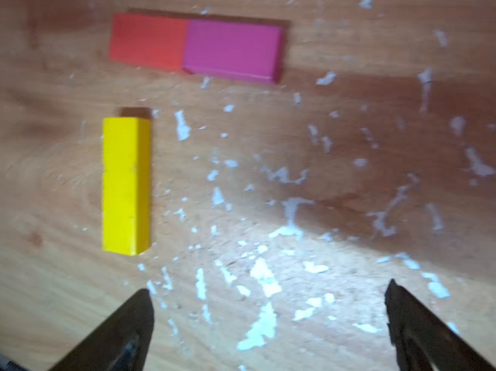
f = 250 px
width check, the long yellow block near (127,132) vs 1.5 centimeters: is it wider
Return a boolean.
True

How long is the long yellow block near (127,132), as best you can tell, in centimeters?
Approximately 9.2 centimeters

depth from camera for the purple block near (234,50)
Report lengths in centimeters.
Approximately 15.0 centimeters

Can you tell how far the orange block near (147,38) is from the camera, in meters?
Approximately 0.167 meters

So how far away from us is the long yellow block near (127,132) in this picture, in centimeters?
Approximately 17.6 centimeters

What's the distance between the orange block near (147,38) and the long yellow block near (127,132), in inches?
Approximately 2.4 inches

